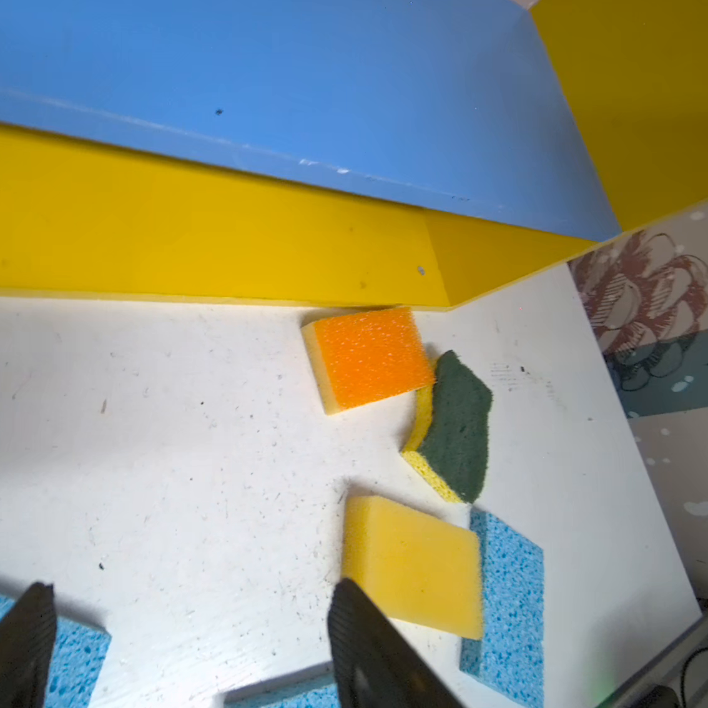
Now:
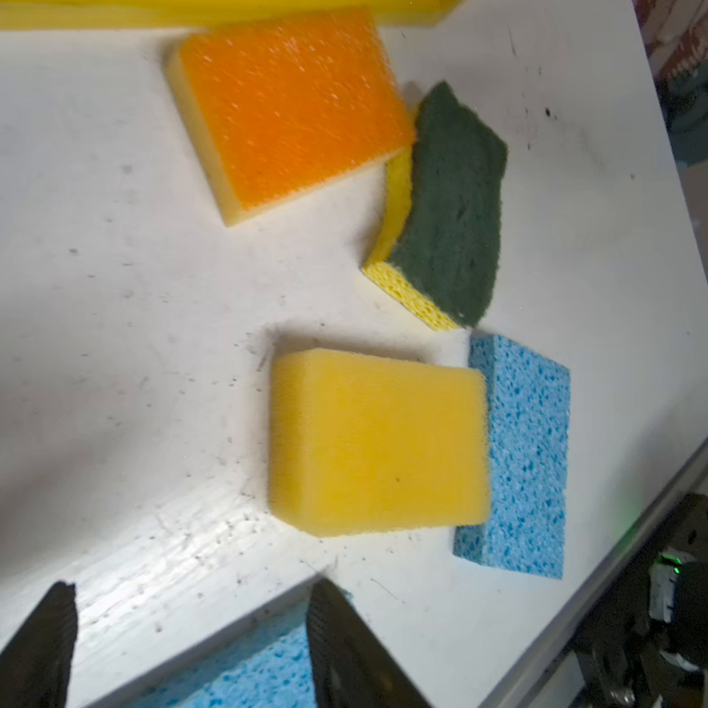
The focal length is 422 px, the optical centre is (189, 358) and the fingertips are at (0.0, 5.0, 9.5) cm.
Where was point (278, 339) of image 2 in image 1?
[350, 486]
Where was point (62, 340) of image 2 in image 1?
[242, 463]
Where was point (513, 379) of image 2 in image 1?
[500, 546]
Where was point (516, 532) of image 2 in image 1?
[504, 661]
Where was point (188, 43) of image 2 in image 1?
[317, 320]
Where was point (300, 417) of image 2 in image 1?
[364, 535]
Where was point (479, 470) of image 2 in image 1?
[475, 601]
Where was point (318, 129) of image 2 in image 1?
[381, 371]
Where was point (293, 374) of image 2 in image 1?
[360, 508]
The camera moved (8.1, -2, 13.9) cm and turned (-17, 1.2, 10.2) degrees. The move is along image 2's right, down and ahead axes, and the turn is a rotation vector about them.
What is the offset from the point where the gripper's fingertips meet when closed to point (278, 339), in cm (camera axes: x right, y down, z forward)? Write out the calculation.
In image 1: (350, 486)
Lens distortion: small
With the camera's turn undone = (350, 486) rotated by (17, -1.2, -10.2) degrees = (343, 329)
Parallax in x = 343 - 278 = 65 px
Pixels from centre = 343 - 189 = 154 px
Depth = (focal length * move right - pixels from centre * move ahead) / parallax = (422 * 8.1 - 154 * 13.9) / 65 = (3418.2 - 2140.6) / 65 = 1277.6 / 65 = 19.7 cm
Right of the camera = (x - centre x) * depth / focal length = (278 - 189) * 19.7 / 422 = 4.2 cm
Down from the camera = (y - centre y) * depth / focal length = (339 - 358) * 19.7 / 422 = -0.9 cm
From the fingertips = (right, down, depth) - fingertips = (4.2, -0.9, 19.7) - (0.0, 5.0, 9.5) = (4.2, -5.9, 10.2) cm
Between the fingers? no
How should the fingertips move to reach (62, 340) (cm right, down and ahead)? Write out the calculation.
In image 1: (242, 463)
Lens distortion: small
With the camera's turn undone = (242, 463) rotated by (17, -1.2, -10.2) degrees = (238, 326)
Parallax in x = 238 - 62 = 176 px
Pixels from centre = 238 - 189 = 49 px
Depth = (focal length * move right - pixels from centre * move ahead) / parallax = (422 * 8.1 - 49 * 13.9) / 176 = (3418.2 - 681.1) / 176 = 2737.1 / 176 = 15.6 cm
Right of the camera = (x - centre x) * depth / focal length = (62 - 189) * 15.6 / 422 = -4.7 cm
Down from the camera = (y - centre y) * depth / focal length = (340 - 358) * 15.6 / 422 = -0.7 cm
From the fingertips = (right, down, depth) - fingertips = (-4.7, -0.7, 15.6) - (0.0, 5.0, 9.5) = (-4.7, -5.7, 6.1) cm
Between the fingers? no
